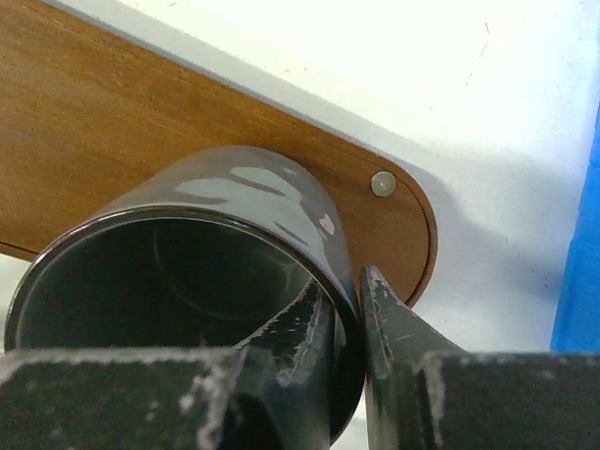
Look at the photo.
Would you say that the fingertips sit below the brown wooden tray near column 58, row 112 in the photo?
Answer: yes
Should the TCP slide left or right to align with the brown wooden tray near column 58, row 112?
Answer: left
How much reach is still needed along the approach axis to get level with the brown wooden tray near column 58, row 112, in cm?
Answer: 5.6
